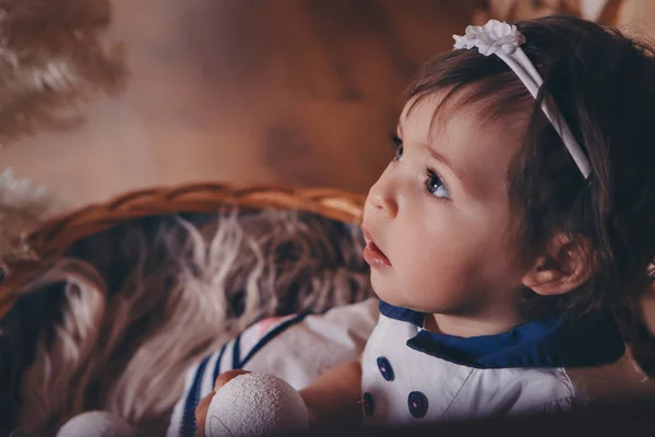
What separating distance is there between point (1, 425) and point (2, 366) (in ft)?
0.22

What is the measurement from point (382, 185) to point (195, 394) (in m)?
0.35

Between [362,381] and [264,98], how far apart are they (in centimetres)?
106

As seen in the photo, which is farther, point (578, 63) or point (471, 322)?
point (471, 322)

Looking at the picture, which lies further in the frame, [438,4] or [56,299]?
[438,4]

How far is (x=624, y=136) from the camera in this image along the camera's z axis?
49 centimetres

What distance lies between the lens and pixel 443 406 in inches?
22.0

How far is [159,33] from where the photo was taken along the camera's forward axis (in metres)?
1.67

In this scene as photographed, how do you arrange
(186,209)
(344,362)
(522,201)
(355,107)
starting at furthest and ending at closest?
(355,107)
(186,209)
(344,362)
(522,201)

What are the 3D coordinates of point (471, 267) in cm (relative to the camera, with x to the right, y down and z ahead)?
(11, 4, 53)

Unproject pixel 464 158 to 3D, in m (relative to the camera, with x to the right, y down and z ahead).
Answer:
(0.10, -0.04, 0.49)

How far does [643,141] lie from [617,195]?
5 centimetres

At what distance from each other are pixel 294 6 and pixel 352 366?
125cm

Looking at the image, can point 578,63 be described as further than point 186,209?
No

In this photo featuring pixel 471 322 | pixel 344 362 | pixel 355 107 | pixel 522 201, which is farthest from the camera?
pixel 355 107

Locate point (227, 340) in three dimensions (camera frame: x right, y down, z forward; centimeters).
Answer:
(-13, 16, 88)

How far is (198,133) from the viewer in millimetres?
1554

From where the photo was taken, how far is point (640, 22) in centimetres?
70

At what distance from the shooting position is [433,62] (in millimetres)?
574

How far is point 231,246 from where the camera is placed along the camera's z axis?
95 centimetres

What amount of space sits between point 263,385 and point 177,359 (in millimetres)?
330

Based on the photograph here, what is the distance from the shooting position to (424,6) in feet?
5.40

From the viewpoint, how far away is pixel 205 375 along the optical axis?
758mm
